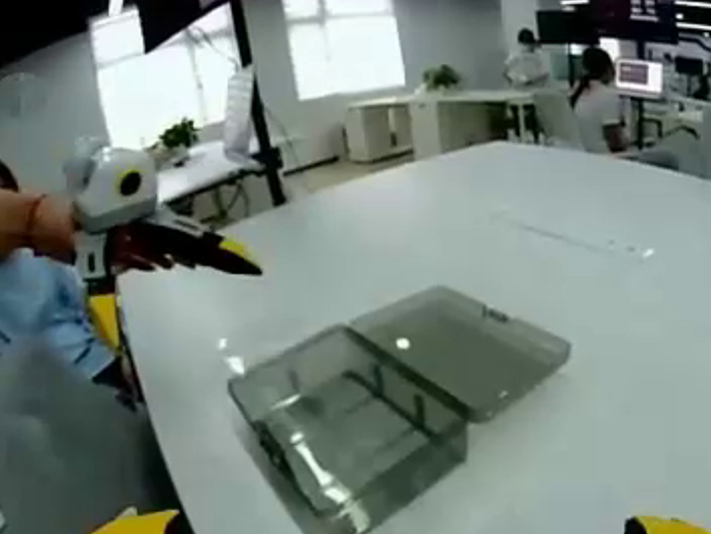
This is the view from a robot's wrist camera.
(1) Distance of the spot at (x=419, y=146) from the lens in feet?
Solution: 13.6 feet.
(2) Distance of the spot at (x=649, y=262) from the lens in feet?
Solution: 1.5 feet.
(3) Distance of the spot at (x=339, y=172) from the lens in feet?
Solution: 15.5 feet.
(4) Distance of the spot at (x=383, y=240) from the lens in feet?
Solution: 2.2 feet.
(5) Distance of the spot at (x=188, y=71) from the lens in feet?
Solution: 14.1 feet.
(6) Distance of the spot at (x=389, y=103) from the lens in feet?
Solution: 14.7 feet.
